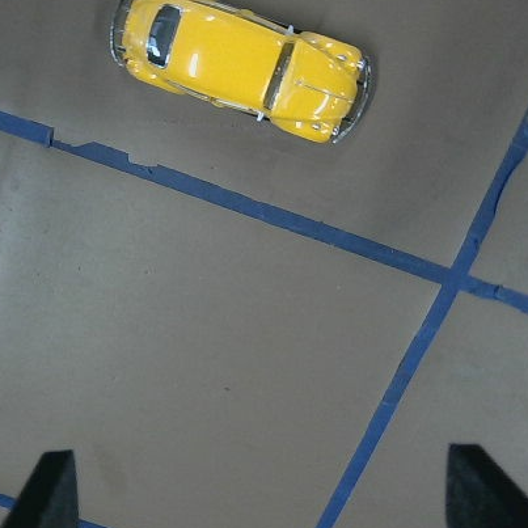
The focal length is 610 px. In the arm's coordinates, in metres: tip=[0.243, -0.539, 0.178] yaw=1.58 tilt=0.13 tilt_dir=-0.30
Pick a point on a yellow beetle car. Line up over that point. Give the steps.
Yellow beetle car: at (185, 42)
Spot straight below the gripper: (247, 267)
Offset right in the image ≈ -0.028 m
Offset up in the image ≈ 0.116 m
Image right, in the arm's axes = (cos(yaw), sin(yaw)) = (cos(1.58), sin(1.58)) = (-0.009, 1.000)
Image up, in the arm's axes = (-sin(yaw), cos(yaw)) = (-1.000, -0.009)
Move = offset right × image right + offset up × image up = -0.028 × (-0.009, 1.000) + 0.116 × (-1.000, -0.009) = (-0.116, -0.029) m
New position = tip + move = (0.243, -0.539) + (-0.116, -0.029) = (0.127, -0.568) m
Distance to move = √((-0.116)² + (-0.029)²) = 0.120 m
Lined up before the move (within 0.02 m)? 0.120 ≥ 0.02, so no
